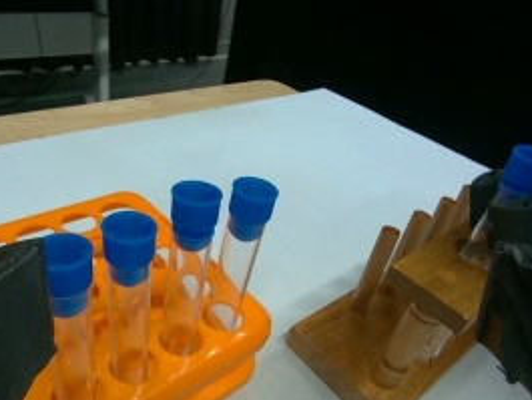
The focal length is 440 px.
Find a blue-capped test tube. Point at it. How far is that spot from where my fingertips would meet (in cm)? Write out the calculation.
Where the fingertips would meet: pixel (259, 269), depth ≈ 11.4 cm
Blue-capped test tube: pixel (129, 228), depth ≈ 12.9 cm
Forward = object depth − fingertip depth = 12.9 − 11.4 = 1.5 cm
Right of the fingertips ≈ -3.7 cm
Down from the fingertips ≈ -1.1 cm
Distance = √(forward² + right² + down²) = √(1.5² + (-3.7)² + (-1.1)²) = 4.1 cm
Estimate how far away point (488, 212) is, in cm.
17.5
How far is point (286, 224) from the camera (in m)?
0.341
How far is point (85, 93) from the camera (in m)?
1.998
